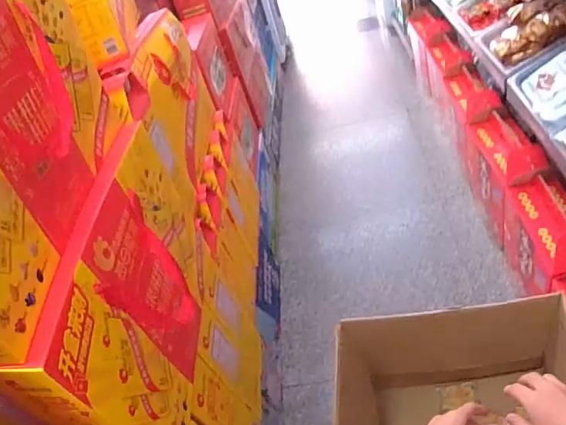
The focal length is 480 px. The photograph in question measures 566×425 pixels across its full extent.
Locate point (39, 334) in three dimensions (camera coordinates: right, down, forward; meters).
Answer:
(-0.259, 0.126, 0.439)

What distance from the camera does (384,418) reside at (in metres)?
1.021

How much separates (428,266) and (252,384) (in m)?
0.638

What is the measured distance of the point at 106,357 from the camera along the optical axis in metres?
0.514

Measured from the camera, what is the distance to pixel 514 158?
1044mm

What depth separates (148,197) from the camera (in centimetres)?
69.9

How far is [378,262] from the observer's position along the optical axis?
139.8 cm

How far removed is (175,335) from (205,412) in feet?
0.484

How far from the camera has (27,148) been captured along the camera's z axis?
18.80 inches

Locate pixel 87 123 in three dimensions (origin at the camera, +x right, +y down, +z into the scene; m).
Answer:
(-0.281, -0.120, 0.626)

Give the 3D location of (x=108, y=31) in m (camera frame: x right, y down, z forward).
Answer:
(-0.337, -0.324, 0.799)

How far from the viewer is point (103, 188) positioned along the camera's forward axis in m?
0.601

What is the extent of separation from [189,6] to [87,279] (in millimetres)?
1195

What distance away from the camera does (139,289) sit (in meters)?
0.619

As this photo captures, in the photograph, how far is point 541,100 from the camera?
2.930ft
